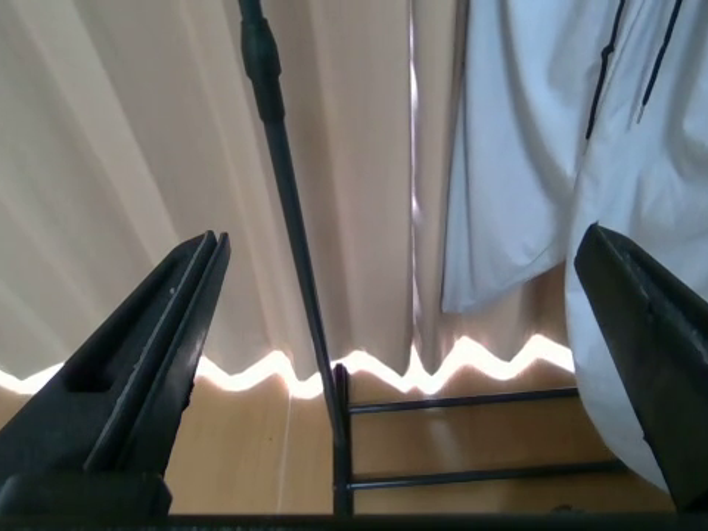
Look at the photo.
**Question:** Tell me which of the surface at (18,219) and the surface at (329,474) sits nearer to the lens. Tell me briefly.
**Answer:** I'd say the surface at (18,219).

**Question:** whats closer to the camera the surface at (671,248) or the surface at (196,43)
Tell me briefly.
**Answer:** I'd say the surface at (671,248).

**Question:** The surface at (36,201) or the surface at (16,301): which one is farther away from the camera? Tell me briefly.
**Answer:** The more distant is the surface at (16,301).

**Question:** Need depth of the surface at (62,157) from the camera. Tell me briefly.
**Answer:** 75.4 cm from the camera.

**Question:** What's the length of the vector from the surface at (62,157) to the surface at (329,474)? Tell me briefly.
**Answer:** The distance is about 76.8 cm.

